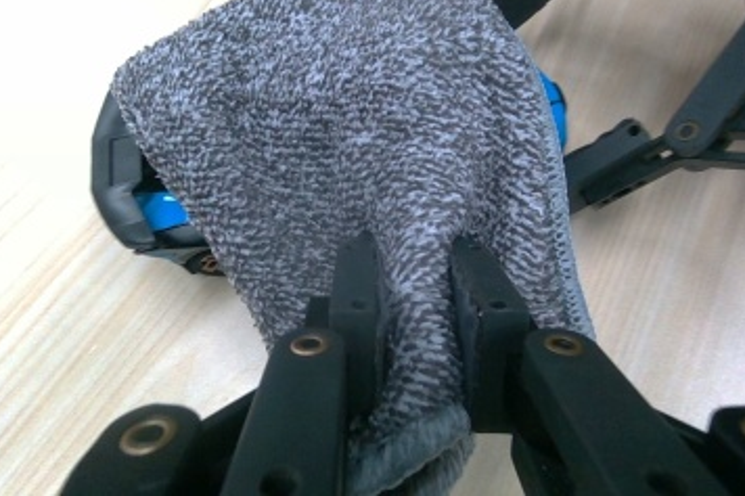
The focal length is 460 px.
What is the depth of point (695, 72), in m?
0.18
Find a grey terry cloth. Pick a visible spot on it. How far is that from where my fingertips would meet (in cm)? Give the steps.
Where the fingertips would meet: pixel (402, 275), depth ≈ 11.4 cm
Grey terry cloth: pixel (337, 116), depth ≈ 11.5 cm
Ahead = object depth - fingertip depth = 11.5 - 11.4 = 0.1 cm
Right of the fingertips ≈ -1.6 cm
Down from the fingertips ≈ -4.0 cm
Straight-line distance = √(ahead² + right² + down²) = √(0.1² + (-1.6)² + (-4.0)²) = 4.3 cm
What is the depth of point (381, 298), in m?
0.09
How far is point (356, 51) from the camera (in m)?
0.12
